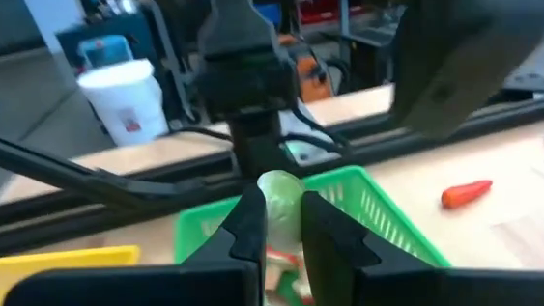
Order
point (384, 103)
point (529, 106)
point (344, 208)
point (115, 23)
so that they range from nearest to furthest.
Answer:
point (344, 208)
point (529, 106)
point (384, 103)
point (115, 23)

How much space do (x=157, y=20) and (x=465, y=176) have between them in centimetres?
217.2

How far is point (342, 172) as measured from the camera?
25.0 cm

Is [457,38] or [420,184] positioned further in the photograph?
[420,184]

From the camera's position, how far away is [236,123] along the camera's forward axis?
29.9cm

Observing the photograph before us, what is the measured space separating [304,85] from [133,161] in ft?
5.049

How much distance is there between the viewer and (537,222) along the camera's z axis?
255 mm

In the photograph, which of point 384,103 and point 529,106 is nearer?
point 529,106

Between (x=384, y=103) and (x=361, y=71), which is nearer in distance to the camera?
(x=384, y=103)

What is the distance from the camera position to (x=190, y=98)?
2.421 metres

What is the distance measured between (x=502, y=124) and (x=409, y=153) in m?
0.116

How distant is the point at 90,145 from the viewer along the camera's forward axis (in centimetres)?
230.6

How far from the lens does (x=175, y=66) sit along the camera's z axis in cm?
223.3

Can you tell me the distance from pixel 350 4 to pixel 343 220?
338.1 cm

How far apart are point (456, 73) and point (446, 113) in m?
0.019

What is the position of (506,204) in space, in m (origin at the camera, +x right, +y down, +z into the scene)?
(0.199, 0.043, 0.274)

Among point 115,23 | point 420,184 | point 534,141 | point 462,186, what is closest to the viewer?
point 462,186

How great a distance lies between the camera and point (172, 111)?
2340 mm

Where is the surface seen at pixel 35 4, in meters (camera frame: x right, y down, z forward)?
(-3.208, -2.016, 4.053)

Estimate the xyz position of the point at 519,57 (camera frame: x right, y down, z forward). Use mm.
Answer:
(57, -22, 74)

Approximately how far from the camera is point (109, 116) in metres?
1.791

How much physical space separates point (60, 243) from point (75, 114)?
10.343ft

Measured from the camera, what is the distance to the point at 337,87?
2.162m
